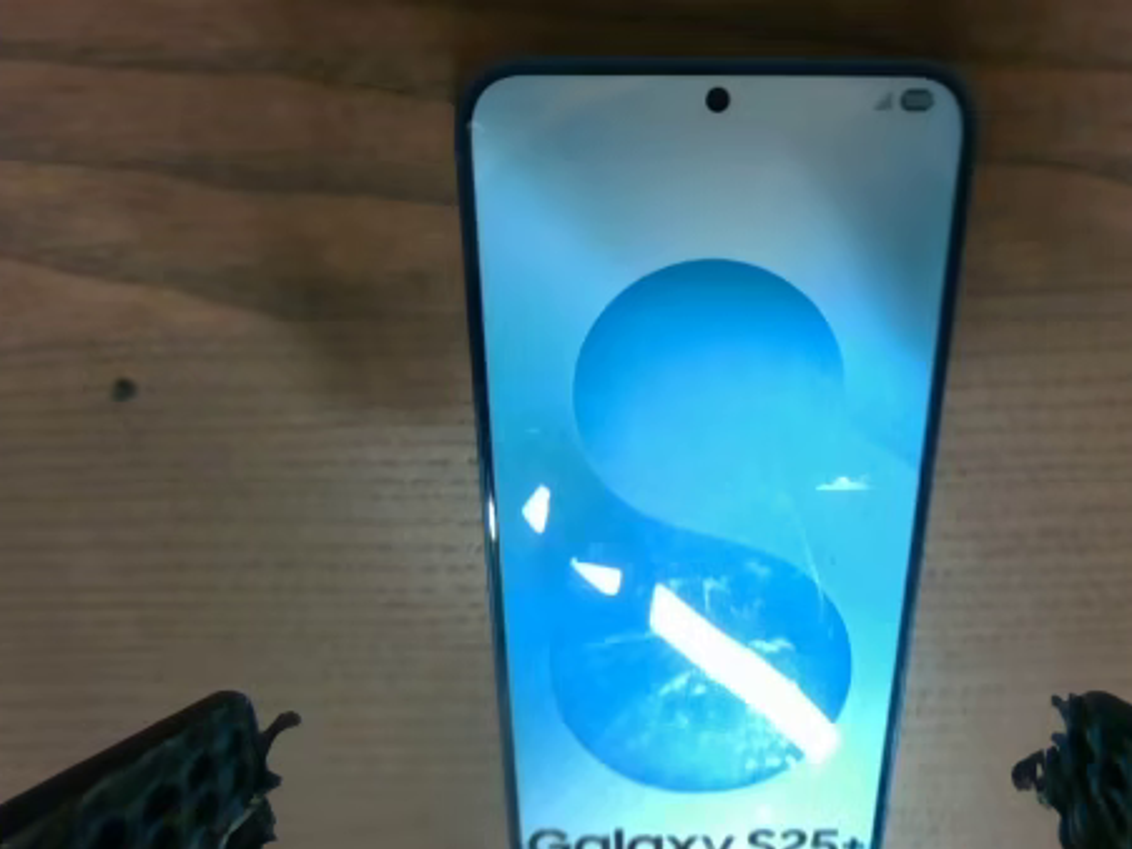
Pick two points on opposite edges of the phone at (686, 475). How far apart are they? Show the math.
Real span: about 7.4 cm
Endpoints: (483, 475), (929, 475)
Span in pixels = 929 - 483 = 446 px
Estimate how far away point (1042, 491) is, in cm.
14.6
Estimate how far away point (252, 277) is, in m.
0.131
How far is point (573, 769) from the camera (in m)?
0.158
